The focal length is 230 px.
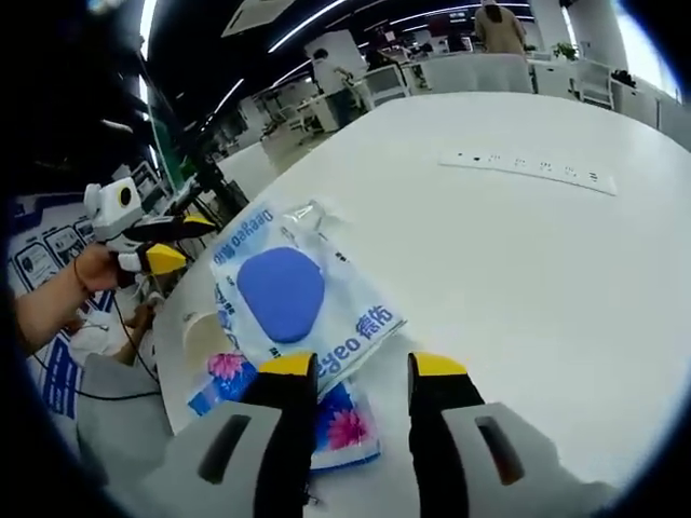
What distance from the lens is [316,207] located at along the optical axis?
0.294 meters

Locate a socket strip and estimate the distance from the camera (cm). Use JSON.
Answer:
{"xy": [529, 166], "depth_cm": 24.4}

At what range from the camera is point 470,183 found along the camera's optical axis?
268 mm

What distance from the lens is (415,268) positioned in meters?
0.215

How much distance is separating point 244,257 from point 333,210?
0.161 meters

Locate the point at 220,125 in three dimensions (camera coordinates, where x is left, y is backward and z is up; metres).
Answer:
(3.111, -3.877, 2.860)

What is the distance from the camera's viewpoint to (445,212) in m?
0.251

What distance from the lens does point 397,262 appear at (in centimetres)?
22.8

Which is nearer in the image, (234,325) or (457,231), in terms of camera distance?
(234,325)

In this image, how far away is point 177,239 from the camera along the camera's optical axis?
0.233 meters

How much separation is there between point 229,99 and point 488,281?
19.128ft

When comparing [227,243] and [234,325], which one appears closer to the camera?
[234,325]

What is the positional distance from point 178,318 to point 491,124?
758mm

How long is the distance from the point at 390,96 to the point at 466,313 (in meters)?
2.789

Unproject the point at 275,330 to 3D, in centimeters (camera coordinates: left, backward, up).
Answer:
(6.6, -16.6, -6.3)

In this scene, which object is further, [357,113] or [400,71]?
[357,113]

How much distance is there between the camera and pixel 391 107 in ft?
2.424

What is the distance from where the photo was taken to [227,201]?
60.3 centimetres
